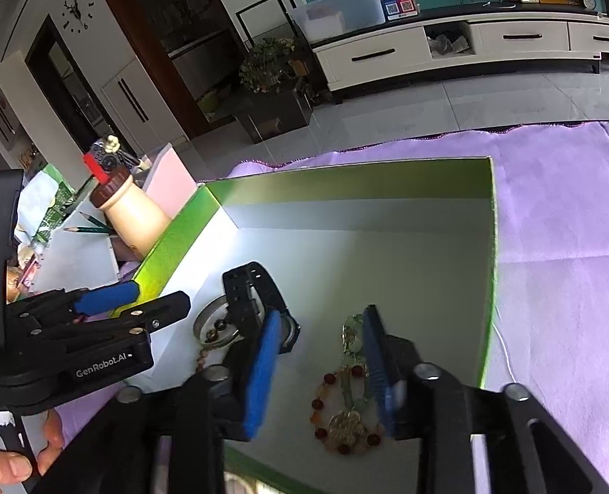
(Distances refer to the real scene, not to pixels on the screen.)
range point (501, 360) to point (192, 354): 24.9 centimetres
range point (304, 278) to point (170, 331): 15.1 centimetres
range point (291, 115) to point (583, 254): 161.6 centimetres
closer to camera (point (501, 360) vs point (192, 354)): Point (501, 360)
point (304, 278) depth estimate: 26.4 centimetres
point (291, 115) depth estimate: 156.9 centimetres
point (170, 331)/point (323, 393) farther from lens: Point (170, 331)
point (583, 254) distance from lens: 15.7 centimetres
